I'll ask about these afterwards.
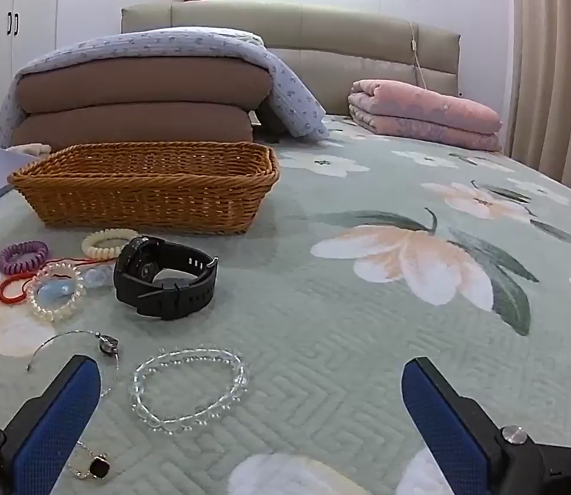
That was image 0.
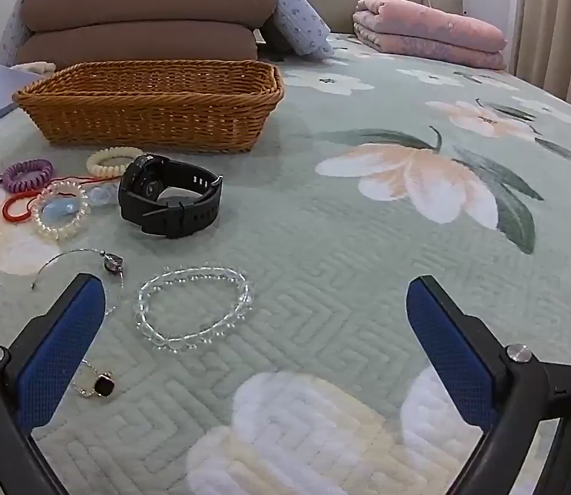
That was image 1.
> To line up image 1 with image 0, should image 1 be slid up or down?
down
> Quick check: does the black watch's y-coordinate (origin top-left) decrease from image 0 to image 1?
yes
